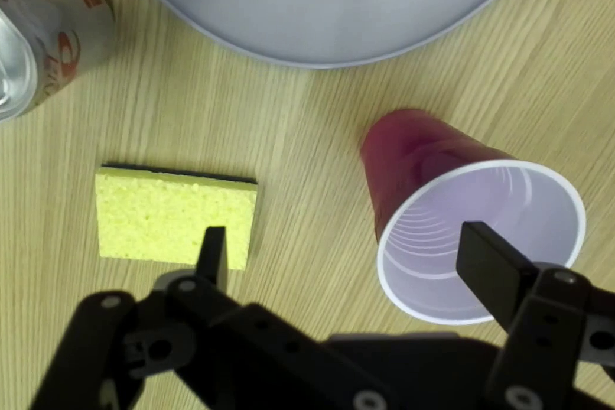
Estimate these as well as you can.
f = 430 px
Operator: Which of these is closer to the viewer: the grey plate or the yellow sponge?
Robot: grey plate
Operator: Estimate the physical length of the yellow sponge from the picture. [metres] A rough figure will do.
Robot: 0.11
